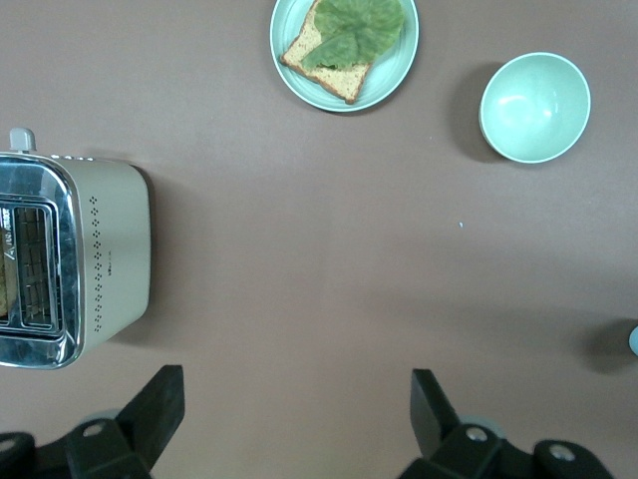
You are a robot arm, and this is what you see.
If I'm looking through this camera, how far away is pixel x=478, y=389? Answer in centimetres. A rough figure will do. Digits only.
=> 60
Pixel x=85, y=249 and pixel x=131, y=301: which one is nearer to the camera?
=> pixel x=85, y=249
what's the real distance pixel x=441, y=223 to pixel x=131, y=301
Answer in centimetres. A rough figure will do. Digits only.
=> 46
